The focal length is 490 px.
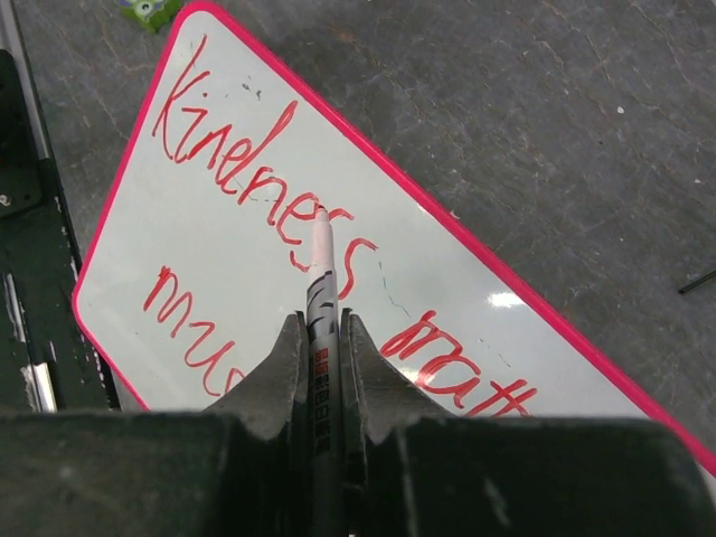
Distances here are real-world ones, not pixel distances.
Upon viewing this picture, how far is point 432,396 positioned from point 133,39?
1.662ft

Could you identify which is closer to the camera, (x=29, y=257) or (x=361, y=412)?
(x=361, y=412)

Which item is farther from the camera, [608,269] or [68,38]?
[68,38]

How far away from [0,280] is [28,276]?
2.7 cm

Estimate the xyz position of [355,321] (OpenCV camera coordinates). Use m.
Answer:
(-0.001, 0.014, 0.129)

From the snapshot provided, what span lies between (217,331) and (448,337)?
0.543 feet

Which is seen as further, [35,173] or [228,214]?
[35,173]

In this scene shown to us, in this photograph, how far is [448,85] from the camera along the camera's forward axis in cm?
50.2

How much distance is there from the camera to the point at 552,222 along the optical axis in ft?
1.516

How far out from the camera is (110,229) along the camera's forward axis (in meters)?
0.363

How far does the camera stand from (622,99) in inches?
19.46

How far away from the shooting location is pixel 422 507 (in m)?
0.031

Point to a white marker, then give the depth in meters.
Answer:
[321, 285], 0.152 meters

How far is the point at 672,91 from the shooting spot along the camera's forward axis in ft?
1.627

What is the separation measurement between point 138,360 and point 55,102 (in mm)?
319

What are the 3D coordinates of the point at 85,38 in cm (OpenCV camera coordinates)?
(-30.6, -25.8, 52.6)

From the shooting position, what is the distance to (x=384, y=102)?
49.8 cm

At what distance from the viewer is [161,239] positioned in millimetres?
337
